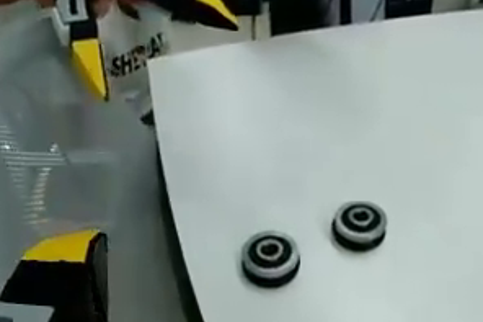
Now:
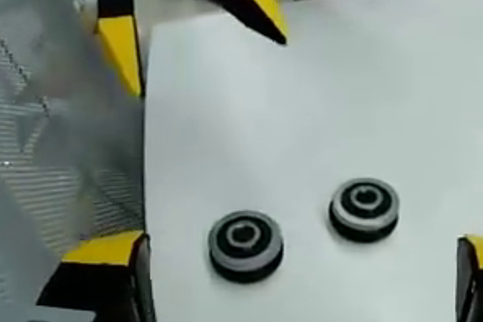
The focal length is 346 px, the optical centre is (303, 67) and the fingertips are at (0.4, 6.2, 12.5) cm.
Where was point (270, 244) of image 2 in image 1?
[290, 257]
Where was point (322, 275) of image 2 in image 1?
[330, 279]
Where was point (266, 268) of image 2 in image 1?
[288, 275]
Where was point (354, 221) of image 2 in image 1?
[352, 235]
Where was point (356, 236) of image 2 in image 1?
[354, 246]
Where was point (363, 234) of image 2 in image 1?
[359, 244]
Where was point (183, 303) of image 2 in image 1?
[223, 304]
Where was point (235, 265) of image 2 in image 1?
[264, 273]
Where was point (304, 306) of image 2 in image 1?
[318, 306]
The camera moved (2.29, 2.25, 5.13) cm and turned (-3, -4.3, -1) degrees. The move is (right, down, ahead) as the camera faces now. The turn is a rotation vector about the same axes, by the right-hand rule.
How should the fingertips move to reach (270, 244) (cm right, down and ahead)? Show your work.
Same point in image 1: (290, 257)
Lens distortion: significant, but it mostly cancels in the depth
With the camera's turn undone = (290, 257) rotated by (3, 4.3, 1) degrees = (313, 234)
Shift in x = 313 − 270 = 43 px
Pixels from centre = 313 − 303 = 10 px
Depth = (focal length × move right − pixels from centre × move ahead) ÷ shift = (346 × 2.29 − 10 × 5.13) ÷ 43 = (792.34 − 51.3) ÷ 43 = 741.04 ÷ 43 = 17.2 cm
Right of the camera ≈ -1.9 cm
Down from the camera ≈ 9.7 cm
Offset = (right, down, depth) − fingertips = (-1.9, 9.7, 17.2) − (0.4, 6.2, 12.5) = (-2.3, 3.5, 4.7) cm
Is that point where the fingertips would close? no
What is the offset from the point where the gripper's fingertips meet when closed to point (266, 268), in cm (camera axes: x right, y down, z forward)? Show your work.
Same point in image 1: (288, 275)
Lens distortion: significant, but it mostly cancels in the depth
With the camera's turn undone = (288, 275) rotated by (3, 4.3, 1) degrees = (311, 251)
Shift in x = 311 − 266 = 45 px
Pixels from centre = 311 − 303 = 8 px
Depth = (focal length × move right − pixels from centre × move ahead) ÷ shift = (346 × 2.29 − 8 × 5.13) ÷ 45 = (792.34 − 41.04) ÷ 45 = 751.3 ÷ 45 = 16.7 cm
Right of the camera ≈ -2.1 cm
Down from the camera ≈ 11.1 cm
Offset = (right, down, depth) − fingertips = (-2.1, 11.1, 16.7) − (0.4, 6.2, 12.5) = (-2.5, 4.9, 4.2) cm
Is that point where the fingertips would close? no
